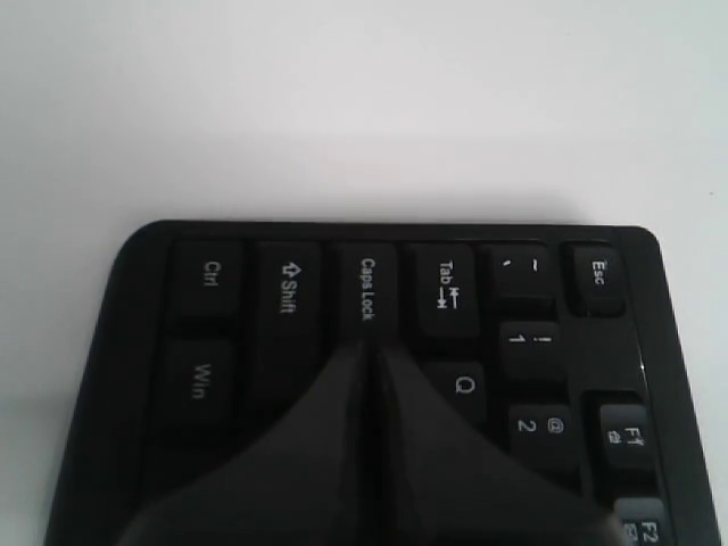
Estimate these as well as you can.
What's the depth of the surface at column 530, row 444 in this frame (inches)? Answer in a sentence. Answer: Seen from the camera, the surface at column 530, row 444 lies at a depth of 4.8 inches.
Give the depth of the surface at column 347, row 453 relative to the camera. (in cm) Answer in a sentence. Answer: From the lens, the surface at column 347, row 453 is about 7.1 centimetres away.
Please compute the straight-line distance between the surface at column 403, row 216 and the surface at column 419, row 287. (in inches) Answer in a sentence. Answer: The real-world distance between the surface at column 403, row 216 and the surface at column 419, row 287 is approximately 1.4 inches.
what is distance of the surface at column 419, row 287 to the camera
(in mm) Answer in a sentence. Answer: The surface at column 419, row 287 appears at a camera distance of 134 millimetres.
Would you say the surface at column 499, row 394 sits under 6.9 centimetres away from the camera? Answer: No
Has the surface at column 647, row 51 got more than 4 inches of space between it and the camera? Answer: Yes
